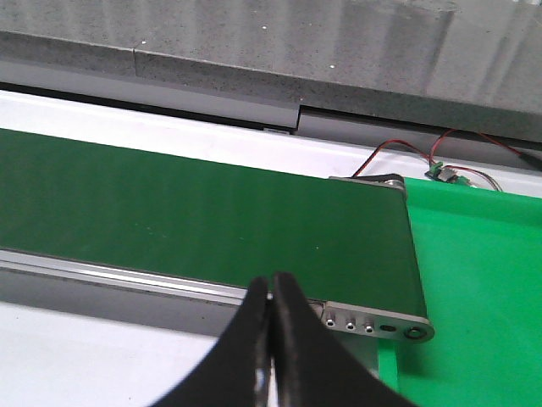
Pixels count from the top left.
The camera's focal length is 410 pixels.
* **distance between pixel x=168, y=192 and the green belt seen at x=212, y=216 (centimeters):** 5
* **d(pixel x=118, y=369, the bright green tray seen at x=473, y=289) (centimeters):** 32
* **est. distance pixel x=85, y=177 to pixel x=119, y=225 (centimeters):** 7
